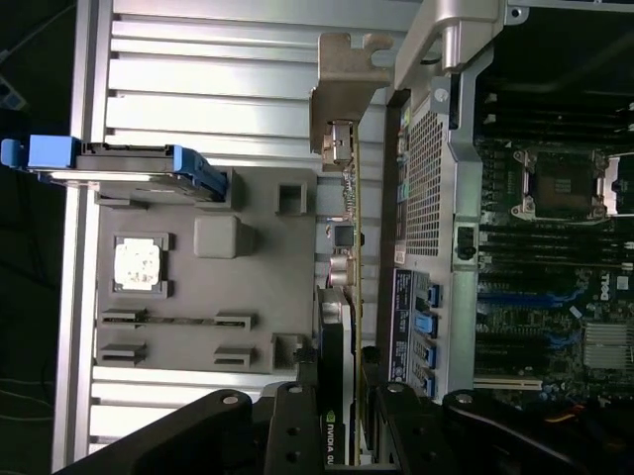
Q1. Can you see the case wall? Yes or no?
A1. yes

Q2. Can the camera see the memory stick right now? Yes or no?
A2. yes

